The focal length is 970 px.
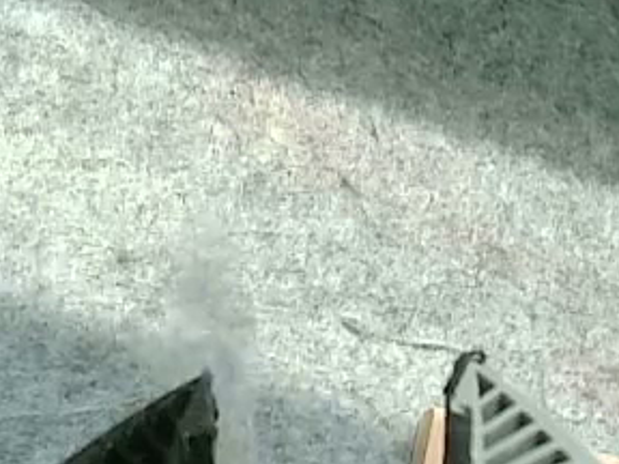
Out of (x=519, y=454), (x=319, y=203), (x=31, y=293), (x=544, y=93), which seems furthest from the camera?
(x=544, y=93)

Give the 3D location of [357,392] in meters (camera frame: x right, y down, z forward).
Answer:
(0.011, 0.038, 0.229)

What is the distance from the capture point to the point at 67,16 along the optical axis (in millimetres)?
242

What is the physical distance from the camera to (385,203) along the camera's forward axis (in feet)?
0.812

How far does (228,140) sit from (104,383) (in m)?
0.068

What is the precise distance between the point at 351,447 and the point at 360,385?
1.5cm

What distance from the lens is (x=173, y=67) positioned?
24.5 cm

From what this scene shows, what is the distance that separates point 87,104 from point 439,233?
0.094 meters

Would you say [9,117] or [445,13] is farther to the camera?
[445,13]

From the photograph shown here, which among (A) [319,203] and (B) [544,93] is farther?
(B) [544,93]

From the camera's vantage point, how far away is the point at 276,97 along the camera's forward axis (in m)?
0.249

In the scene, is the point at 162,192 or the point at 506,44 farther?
the point at 506,44

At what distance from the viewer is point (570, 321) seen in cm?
25.0

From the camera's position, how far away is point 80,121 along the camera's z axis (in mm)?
233

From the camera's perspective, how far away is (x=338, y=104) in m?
0.253

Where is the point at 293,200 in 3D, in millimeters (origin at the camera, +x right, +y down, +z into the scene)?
(-4, -8, 241)

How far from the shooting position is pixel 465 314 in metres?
0.243

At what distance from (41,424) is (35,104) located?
7.7cm

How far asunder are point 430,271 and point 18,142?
0.346ft

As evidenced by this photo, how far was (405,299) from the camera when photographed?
24.0 centimetres

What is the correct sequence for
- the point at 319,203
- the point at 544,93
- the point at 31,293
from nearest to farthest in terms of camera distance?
the point at 31,293
the point at 319,203
the point at 544,93

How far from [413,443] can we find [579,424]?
0.044m

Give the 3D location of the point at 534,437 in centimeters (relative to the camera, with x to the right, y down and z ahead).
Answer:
(2.6, 2.4, 11.2)
